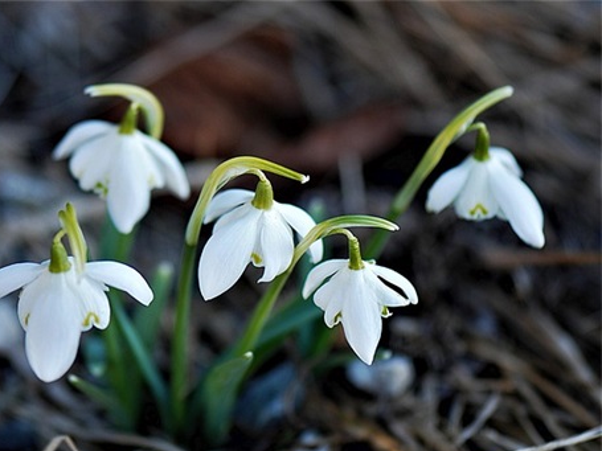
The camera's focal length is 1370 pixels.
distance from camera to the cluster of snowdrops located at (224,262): 25.6 centimeters
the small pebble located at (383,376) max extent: 1.6 centimeters
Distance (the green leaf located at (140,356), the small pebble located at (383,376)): 6.2 centimeters
